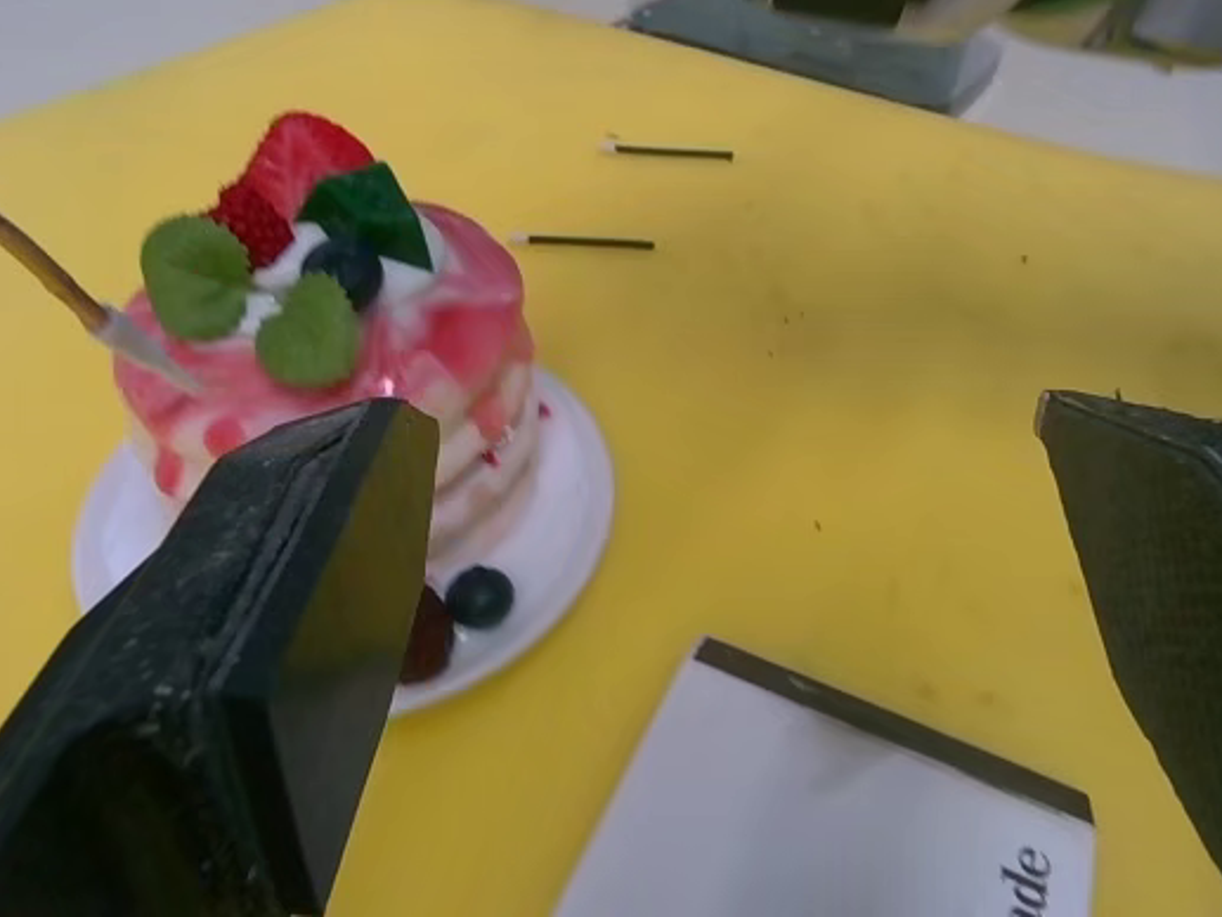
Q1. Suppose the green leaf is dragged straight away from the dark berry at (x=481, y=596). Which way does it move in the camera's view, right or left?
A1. left

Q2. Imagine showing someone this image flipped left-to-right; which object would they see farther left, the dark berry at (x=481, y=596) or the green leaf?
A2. the dark berry

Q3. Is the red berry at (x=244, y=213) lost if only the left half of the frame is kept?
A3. no

